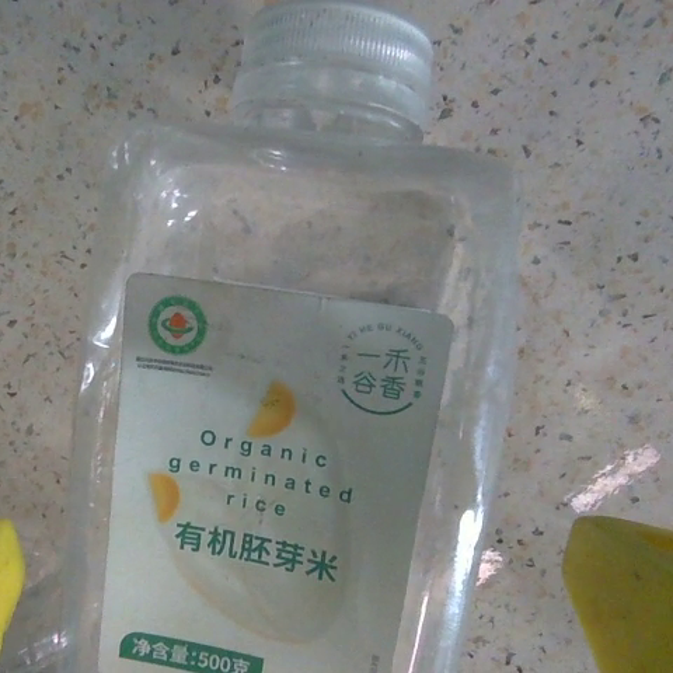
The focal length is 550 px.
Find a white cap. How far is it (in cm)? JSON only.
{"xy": [382, 55], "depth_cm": 13.1}
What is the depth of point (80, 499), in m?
0.172
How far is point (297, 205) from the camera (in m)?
0.148
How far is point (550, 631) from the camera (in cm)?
15.1
